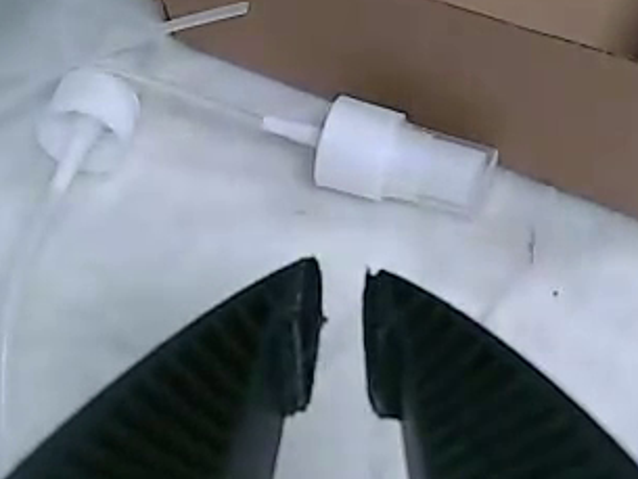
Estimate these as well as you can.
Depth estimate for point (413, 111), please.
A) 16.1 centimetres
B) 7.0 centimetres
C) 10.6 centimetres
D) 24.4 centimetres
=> D)
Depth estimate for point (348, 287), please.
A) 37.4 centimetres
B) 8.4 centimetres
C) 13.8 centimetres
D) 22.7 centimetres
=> D)
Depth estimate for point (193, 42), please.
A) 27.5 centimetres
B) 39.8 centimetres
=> A)
